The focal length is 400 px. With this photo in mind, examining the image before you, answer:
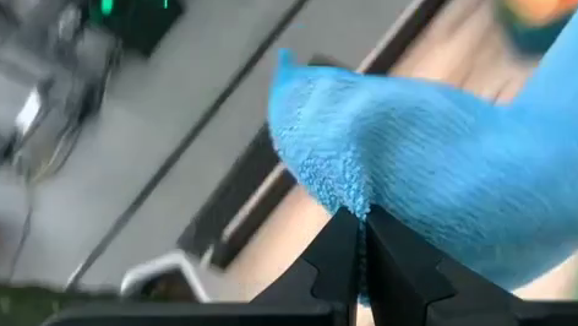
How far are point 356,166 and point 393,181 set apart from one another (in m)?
0.011

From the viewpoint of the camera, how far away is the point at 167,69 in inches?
97.17

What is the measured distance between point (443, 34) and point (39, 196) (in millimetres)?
2806

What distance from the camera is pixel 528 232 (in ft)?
0.349

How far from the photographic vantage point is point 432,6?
1.736ft

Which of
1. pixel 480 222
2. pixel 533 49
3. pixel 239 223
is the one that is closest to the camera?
pixel 480 222

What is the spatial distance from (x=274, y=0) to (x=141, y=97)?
3.327ft

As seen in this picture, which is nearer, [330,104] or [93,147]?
[330,104]

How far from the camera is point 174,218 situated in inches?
75.78

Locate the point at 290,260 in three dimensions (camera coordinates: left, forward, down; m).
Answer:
(-0.003, 0.497, 0.121)

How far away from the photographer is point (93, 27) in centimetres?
245.0

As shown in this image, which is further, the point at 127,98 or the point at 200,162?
the point at 127,98

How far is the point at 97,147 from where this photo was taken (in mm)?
2531

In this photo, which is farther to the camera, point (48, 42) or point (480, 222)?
point (48, 42)

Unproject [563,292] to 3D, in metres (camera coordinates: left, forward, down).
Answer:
(-0.244, 0.333, 0.115)

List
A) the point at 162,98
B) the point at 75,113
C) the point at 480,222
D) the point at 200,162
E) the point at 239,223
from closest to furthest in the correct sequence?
1. the point at 480,222
2. the point at 239,223
3. the point at 200,162
4. the point at 162,98
5. the point at 75,113

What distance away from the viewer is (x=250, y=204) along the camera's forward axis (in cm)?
54.7

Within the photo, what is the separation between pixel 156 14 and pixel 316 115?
8.993 ft

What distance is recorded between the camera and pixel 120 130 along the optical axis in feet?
8.093

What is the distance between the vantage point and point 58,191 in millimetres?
2555

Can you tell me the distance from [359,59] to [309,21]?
1.399ft

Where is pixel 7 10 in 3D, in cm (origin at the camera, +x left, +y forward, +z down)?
(173.0, 255.2, -94.4)

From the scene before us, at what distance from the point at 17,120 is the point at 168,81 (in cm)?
127.5
